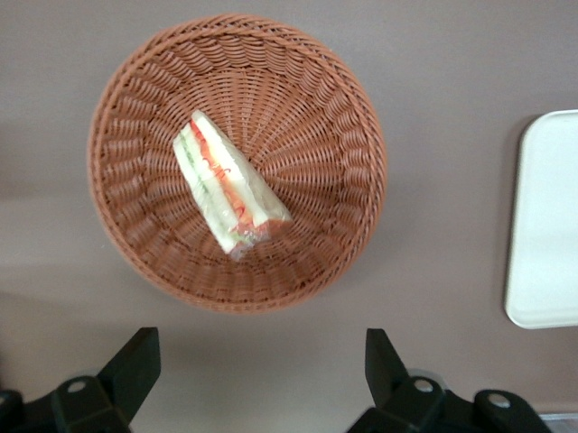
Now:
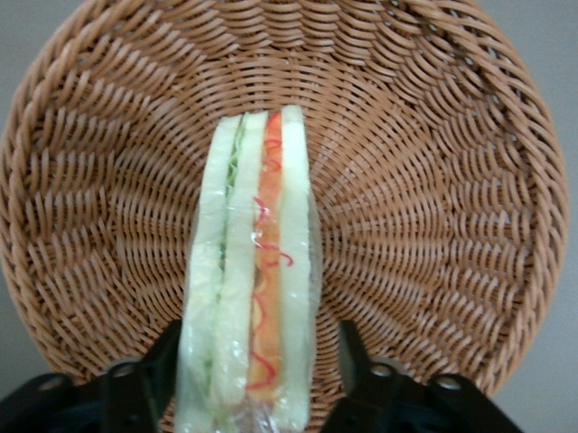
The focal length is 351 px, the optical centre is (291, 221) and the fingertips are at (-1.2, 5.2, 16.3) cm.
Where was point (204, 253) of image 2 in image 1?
[197, 192]
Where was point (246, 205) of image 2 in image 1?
[201, 164]
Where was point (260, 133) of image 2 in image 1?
[190, 133]
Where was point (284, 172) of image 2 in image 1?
[207, 140]
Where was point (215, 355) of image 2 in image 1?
[221, 219]
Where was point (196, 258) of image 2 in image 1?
[196, 196]
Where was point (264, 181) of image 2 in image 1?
[202, 149]
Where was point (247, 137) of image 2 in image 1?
[187, 139]
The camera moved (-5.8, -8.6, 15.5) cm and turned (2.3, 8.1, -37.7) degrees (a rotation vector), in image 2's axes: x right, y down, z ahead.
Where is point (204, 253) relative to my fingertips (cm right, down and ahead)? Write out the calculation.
Match in image 1: (197, 192)
Lens distortion: small
Corrected for the turn = (197, 192) rotated by (-2.3, -8.1, 37.7) degrees = (181, 135)
Shift in y = 135 - 253 = -118 px
Pixels from centre = 135 - 221 = -86 px
Depth = (focal length * move down - pixels from centre * move ahead) / shift = (351 * (-8.6) - (-86) * 15.5) / (-118) = (-3018.6 - (-1333)) / (-118) = -1685.6 / (-118) = 14.3 cm
Right of the camera = (x - centre x) * depth / focal length = (204 - 291) * 14.3 / 351 = -3.5 cm
Down from the camera = (y - centre y) * depth / focal length = (253 - 221) * 14.3 / 351 = 1.3 cm
From the fingertips = (right, down, depth) - fingertips = (-3.5, 1.3, 14.3) - (-1.2, 5.2, 16.3) = (-2.3, -3.9, -2.0) cm
Would the fingertips close on that exact spot? no
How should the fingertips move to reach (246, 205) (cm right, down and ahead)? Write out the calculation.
Match in image 1: (201, 164)
Lens distortion: small
Corrected for the turn = (201, 164) rotated by (-2.3, -8.1, 37.7) degrees = (202, 115)
Shift in y = 115 - 205 = -90 px
Pixels from centre = 115 - 221 = -106 px
Depth = (focal length * move down - pixels from centre * move ahead) / shift = (351 * (-8.6) - (-106) * 15.5) / (-90) = (-3018.6 - (-1643)) / (-90) = -1375.6 / (-90) = 15.3 cm
Right of the camera = (x - centre x) * depth / focal length = (246 - 291) * 15.3 / 351 = -2.0 cm
Down from the camera = (y - centre y) * depth / focal length = (205 - 221) * 15.3 / 351 = -0.7 cm
From the fingertips = (right, down, depth) - fingertips = (-2.0, -0.7, 15.3) - (-1.2, 5.2, 16.3) = (-0.8, -5.9, -1.0) cm
Would the fingertips close on that exact spot? no
